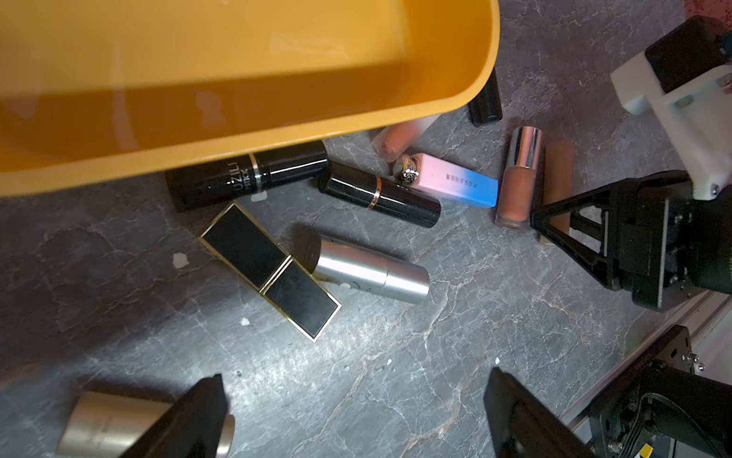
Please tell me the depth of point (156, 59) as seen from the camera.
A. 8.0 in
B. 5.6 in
B

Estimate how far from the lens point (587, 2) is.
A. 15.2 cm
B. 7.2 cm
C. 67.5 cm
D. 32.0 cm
D

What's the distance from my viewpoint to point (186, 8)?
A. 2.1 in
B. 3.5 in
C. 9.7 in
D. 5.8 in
D

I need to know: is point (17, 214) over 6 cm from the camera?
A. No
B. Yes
B

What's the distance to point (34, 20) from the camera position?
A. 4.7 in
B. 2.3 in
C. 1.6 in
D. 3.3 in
A

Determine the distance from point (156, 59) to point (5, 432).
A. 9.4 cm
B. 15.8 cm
B

